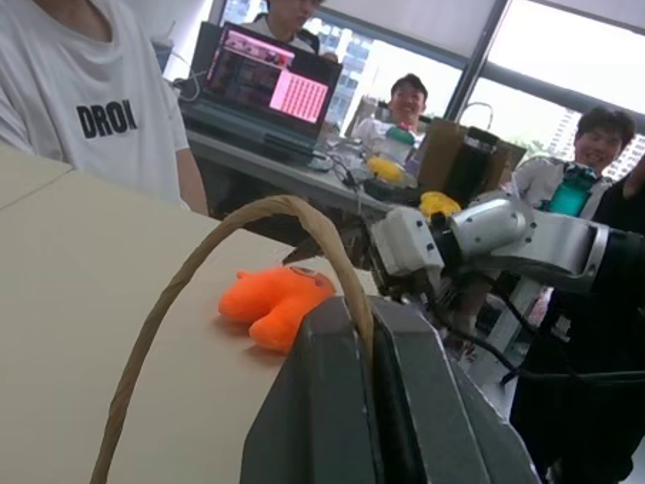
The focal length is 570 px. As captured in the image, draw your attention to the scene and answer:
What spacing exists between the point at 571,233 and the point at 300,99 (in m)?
0.930

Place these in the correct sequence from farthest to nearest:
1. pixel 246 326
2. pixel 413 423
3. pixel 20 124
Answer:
pixel 20 124
pixel 246 326
pixel 413 423

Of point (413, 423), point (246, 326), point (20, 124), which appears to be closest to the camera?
point (413, 423)

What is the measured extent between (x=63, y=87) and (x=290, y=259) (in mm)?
531

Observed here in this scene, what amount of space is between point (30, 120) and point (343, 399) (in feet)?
2.777

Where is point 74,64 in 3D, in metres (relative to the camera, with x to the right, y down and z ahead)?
(-0.374, -0.268, 0.841)

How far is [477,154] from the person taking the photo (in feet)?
4.258

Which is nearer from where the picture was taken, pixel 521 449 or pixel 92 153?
pixel 521 449

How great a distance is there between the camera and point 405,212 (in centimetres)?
48.0

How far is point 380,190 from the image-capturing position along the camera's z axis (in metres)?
1.245

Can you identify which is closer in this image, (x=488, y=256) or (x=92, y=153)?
(x=488, y=256)

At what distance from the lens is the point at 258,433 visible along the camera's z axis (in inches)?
2.80

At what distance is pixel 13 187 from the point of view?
559 millimetres

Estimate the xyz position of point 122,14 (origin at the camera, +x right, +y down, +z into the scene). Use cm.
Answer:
(-33.4, -37.8, 93.4)

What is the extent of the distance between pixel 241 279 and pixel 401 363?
0.424 m

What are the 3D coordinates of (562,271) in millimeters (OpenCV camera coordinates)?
(197, 25, 471)

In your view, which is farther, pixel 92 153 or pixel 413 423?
pixel 92 153

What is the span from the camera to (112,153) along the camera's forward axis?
870 mm

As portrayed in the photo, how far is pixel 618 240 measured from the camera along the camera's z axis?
0.461m

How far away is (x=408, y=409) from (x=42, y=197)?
586mm

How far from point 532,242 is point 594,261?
4.9 cm

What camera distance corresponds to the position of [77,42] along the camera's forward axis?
838 mm

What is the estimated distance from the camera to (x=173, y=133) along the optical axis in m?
1.043
